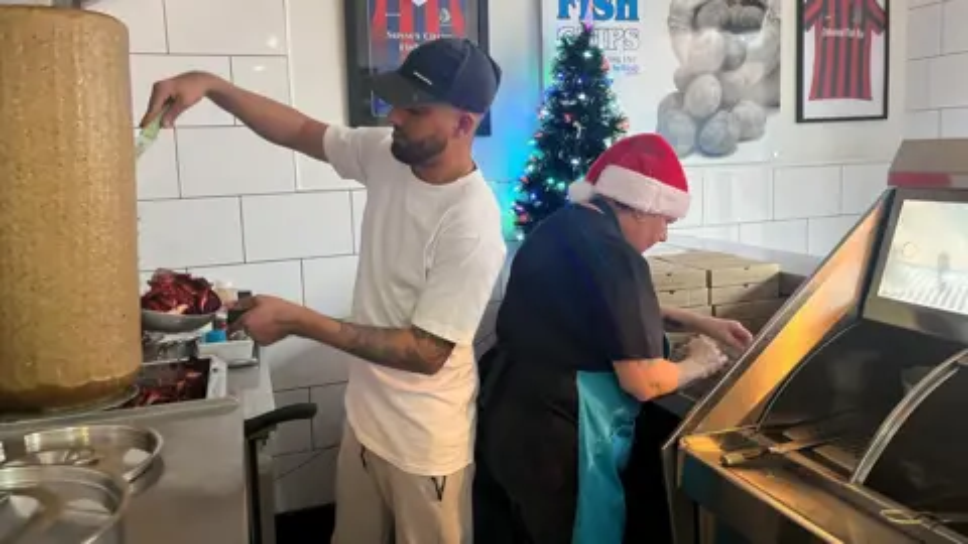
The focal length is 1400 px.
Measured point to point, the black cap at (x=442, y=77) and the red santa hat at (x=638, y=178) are 50.5 cm apart.
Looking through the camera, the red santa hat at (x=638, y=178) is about 318.9 cm away.
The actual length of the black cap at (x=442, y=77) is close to 27.9 cm.
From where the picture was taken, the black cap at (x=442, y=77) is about 308.6 cm away.
